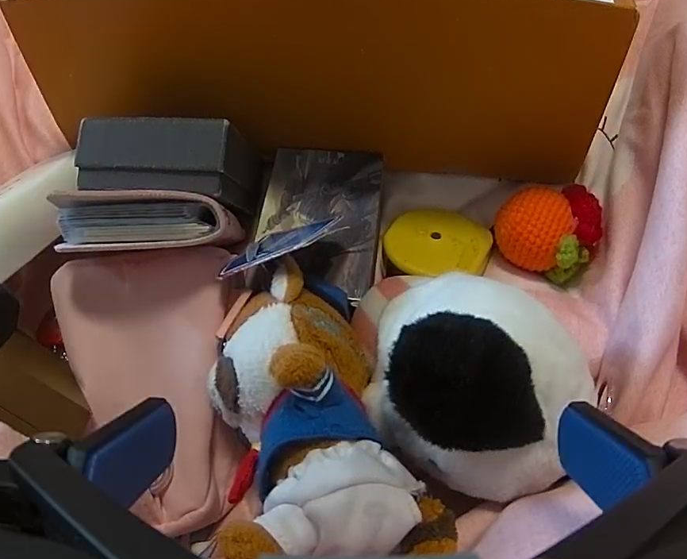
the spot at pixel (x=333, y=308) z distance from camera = 9.4 inches
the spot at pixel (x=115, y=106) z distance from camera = 11.6 inches
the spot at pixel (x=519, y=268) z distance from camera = 11.3 inches
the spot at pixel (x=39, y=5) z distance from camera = 9.3 inches
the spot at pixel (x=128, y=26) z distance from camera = 9.8 inches
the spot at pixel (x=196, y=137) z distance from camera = 9.6 inches
